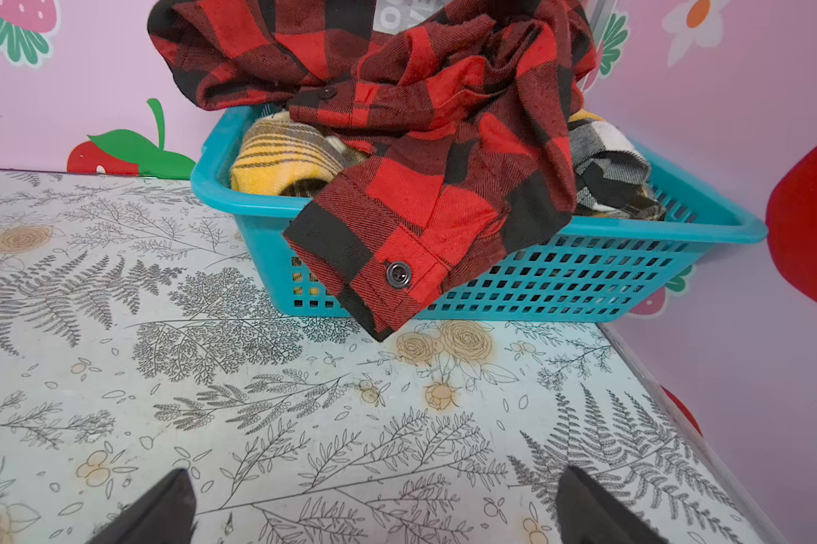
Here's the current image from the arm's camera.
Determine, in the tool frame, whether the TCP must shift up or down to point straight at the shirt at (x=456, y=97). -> Up.
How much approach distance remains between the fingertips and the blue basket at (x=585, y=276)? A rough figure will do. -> Approx. 7 in.
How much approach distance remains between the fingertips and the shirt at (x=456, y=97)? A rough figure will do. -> Approx. 7 in.
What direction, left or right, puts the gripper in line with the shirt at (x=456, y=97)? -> Right.
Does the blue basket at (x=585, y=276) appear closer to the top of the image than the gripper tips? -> Yes.
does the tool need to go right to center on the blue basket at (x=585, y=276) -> Yes.
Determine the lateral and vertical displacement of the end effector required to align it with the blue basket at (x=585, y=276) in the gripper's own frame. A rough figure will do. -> 6 in right, 1 in down.
